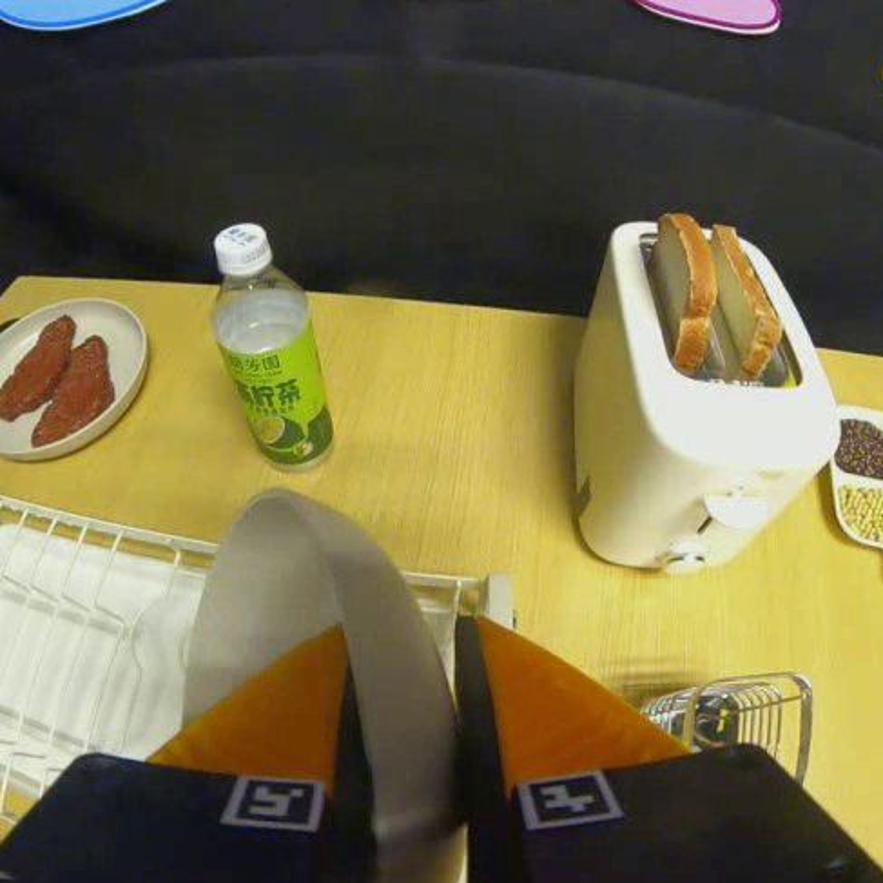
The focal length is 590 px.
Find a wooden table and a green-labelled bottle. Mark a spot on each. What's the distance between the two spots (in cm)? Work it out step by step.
Wooden table: at (479, 436), depth ≈ 45.4 cm
Green-labelled bottle: at (271, 354), depth ≈ 32.4 cm
Difference across the image ≈ 14.3 cm
Depth difference = 45.4 − 32.4 = 13.0 cm
Distance = √(difference across the image² + depth difference²) = √(14.3² + 13.0²) = 19.3 cm
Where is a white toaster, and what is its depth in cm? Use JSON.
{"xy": [679, 465], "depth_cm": 27.0}
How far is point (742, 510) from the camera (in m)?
0.267
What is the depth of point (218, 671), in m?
0.208
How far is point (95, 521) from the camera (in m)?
0.313
